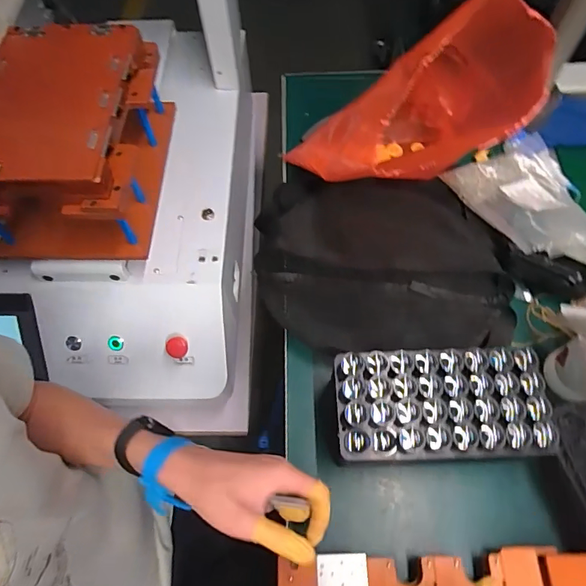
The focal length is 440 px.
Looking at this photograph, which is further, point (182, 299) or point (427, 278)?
point (182, 299)

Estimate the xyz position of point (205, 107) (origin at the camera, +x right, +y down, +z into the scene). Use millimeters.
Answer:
(-149, -313, 764)

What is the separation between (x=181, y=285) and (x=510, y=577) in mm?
477

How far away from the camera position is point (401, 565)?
1.317ft

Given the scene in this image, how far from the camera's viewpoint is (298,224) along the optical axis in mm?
551

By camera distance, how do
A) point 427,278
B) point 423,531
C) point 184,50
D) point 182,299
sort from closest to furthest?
point 423,531 → point 427,278 → point 182,299 → point 184,50

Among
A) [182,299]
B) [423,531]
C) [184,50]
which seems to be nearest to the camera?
[423,531]

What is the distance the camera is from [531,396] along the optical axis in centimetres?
39.7

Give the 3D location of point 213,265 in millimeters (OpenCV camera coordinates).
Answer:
(-108, -37, 595)

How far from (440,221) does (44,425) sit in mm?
480

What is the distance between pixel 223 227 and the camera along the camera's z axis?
0.627 m

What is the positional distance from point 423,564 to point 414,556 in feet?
0.108

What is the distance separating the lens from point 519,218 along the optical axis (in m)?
0.545

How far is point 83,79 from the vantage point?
0.551 metres

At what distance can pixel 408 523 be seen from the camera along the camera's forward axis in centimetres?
42.5

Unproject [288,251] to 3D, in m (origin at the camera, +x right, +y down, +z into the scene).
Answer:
(-0.006, -0.050, 0.546)

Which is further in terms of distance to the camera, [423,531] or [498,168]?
[498,168]

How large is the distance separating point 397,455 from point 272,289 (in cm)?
24.4

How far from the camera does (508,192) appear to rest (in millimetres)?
578

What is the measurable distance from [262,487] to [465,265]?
333mm

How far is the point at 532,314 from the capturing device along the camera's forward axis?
52.5 cm

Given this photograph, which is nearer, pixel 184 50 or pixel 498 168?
pixel 498 168

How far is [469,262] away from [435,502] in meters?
0.267
